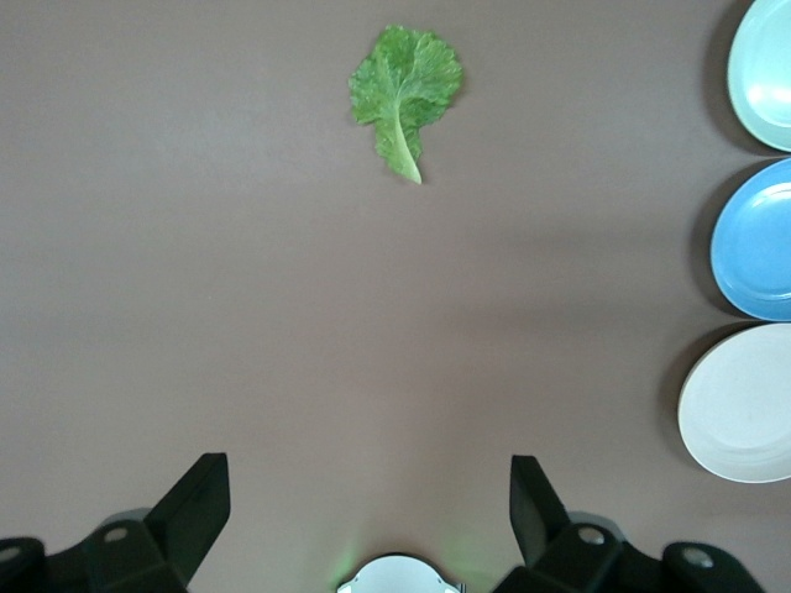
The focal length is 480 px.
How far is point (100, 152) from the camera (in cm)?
58.3
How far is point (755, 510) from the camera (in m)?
0.679
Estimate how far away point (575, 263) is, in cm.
60.1
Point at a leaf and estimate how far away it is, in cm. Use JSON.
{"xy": [404, 85], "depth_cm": 53.9}
